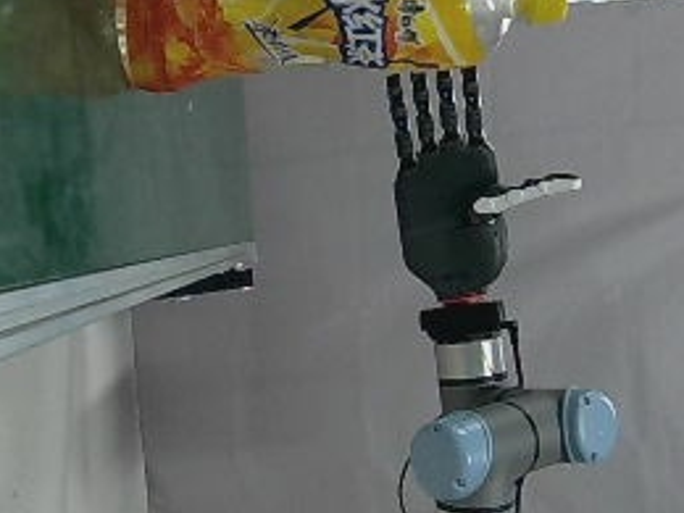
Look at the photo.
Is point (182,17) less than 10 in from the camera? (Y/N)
N

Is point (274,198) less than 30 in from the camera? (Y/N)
N

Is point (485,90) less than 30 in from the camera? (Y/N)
N

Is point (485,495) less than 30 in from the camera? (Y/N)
N

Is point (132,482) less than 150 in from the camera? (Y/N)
Y

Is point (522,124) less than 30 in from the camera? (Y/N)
N

